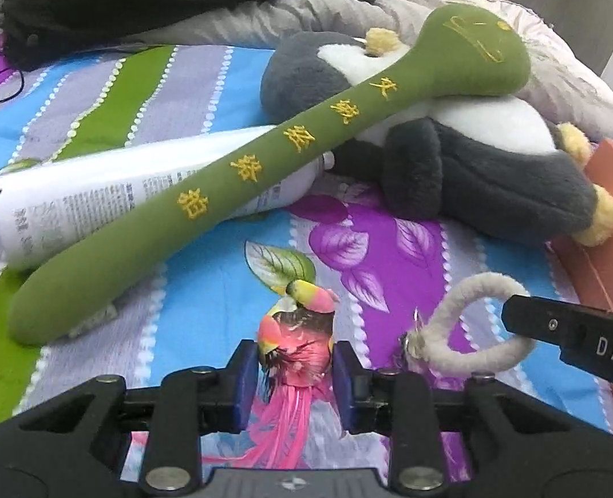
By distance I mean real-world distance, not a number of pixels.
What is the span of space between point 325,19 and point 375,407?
475 mm

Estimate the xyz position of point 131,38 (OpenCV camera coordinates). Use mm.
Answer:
(-198, -240, 418)

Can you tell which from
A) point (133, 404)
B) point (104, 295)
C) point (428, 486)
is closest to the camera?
point (428, 486)

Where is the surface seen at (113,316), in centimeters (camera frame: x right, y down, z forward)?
(-10.4, 3.6, 21.3)

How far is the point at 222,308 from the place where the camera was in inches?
9.30

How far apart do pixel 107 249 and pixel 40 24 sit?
1.126 feet

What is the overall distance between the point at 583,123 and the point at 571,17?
5.273ft

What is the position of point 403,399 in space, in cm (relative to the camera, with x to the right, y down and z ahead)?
(2.2, 3.3, 9.0)

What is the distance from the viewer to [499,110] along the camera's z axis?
1.007 feet

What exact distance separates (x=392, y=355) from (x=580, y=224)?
0.186m

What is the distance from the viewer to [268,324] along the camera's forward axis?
15.7 centimetres

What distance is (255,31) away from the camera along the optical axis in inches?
17.92

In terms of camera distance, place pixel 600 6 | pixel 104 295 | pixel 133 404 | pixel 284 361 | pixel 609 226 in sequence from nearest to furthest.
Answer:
pixel 133 404 < pixel 284 361 < pixel 104 295 < pixel 609 226 < pixel 600 6

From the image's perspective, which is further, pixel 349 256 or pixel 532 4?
pixel 532 4

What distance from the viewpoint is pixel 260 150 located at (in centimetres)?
23.8

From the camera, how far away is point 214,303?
237 millimetres

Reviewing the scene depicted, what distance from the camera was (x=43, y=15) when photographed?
35.1 centimetres

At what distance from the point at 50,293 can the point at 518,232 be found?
0.318 meters

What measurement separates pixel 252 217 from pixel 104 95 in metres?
0.200

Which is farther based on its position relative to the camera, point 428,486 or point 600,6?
point 600,6

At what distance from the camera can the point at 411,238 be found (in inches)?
12.47

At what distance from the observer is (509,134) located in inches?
11.58

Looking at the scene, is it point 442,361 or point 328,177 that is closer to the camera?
point 442,361
